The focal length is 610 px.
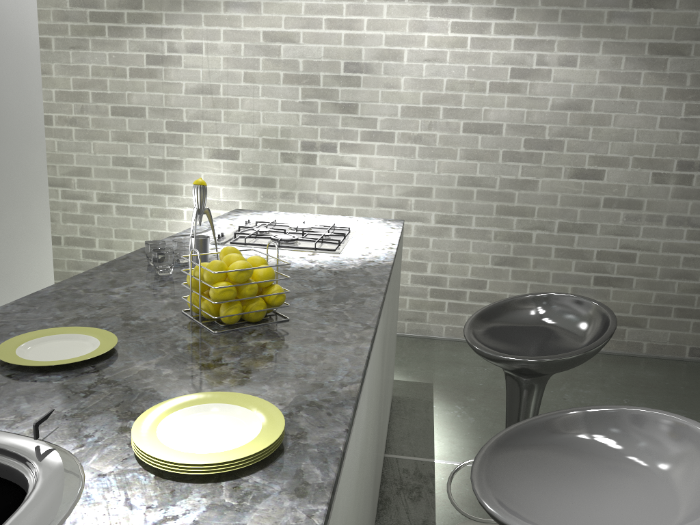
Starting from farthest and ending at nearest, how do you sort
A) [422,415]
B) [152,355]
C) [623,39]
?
[623,39] > [422,415] > [152,355]

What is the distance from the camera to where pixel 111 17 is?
13.5ft

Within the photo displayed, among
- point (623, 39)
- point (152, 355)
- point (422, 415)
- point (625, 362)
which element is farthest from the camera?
point (625, 362)

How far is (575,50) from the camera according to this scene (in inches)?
149

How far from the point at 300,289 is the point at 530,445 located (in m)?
0.76

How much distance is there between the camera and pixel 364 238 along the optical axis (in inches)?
100

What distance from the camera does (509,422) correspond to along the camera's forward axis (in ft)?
6.34

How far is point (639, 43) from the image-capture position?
147 inches

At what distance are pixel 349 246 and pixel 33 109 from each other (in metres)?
1.88

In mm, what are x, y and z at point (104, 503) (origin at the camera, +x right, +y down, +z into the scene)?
(-299, 294, 739)

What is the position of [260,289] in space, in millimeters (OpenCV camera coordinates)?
(-216, 65, 1465)

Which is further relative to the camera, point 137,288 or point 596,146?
point 596,146

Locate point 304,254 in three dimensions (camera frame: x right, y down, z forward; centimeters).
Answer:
(-16, -3, 219)

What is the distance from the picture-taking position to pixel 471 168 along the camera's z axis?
401 cm

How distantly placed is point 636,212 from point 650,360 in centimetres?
100

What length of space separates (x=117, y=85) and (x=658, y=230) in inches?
148

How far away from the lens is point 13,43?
114 inches

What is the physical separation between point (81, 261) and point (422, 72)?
2.82 meters

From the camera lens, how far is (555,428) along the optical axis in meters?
1.29

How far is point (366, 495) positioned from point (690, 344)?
3.39 metres

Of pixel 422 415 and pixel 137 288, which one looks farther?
pixel 422 415

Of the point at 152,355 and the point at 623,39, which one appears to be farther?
the point at 623,39

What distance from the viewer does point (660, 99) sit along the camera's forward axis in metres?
3.78
